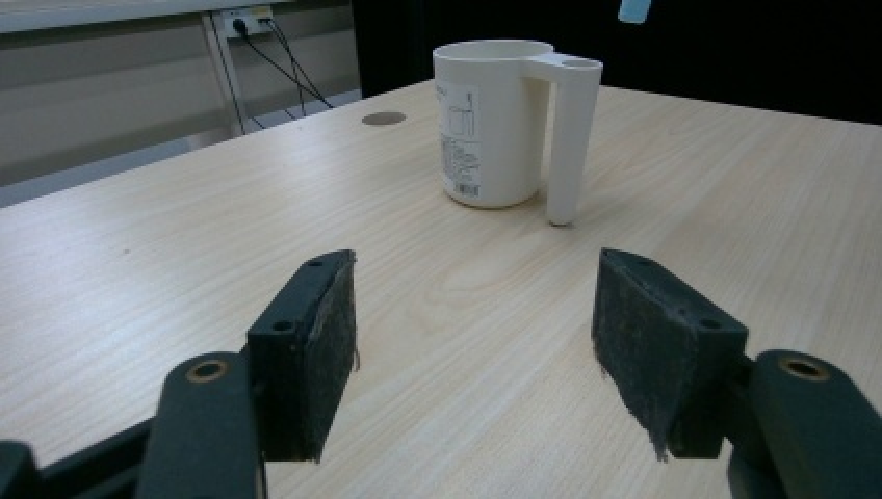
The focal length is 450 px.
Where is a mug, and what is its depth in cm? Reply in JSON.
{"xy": [491, 123], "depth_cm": 27.0}
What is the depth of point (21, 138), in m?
1.12
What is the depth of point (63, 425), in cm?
17.5
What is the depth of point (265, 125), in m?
1.53
